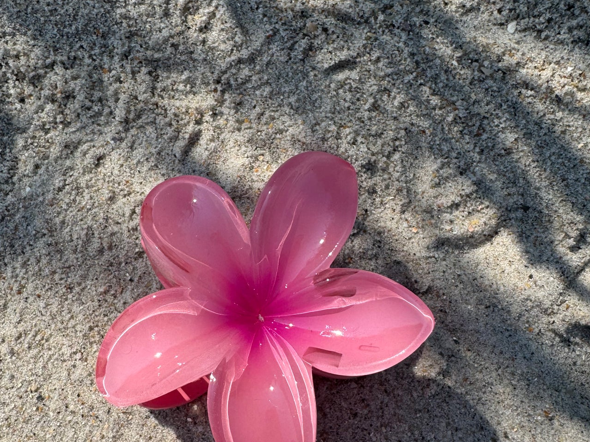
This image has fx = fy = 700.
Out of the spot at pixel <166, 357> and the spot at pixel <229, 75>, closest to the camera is the spot at pixel <166, 357>.
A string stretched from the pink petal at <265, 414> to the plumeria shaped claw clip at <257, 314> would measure 1.0 in.
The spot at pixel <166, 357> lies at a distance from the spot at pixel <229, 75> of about 3.5 in.
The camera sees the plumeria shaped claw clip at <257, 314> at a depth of 6.6 in.
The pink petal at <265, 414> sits 6.1 in from the camera.
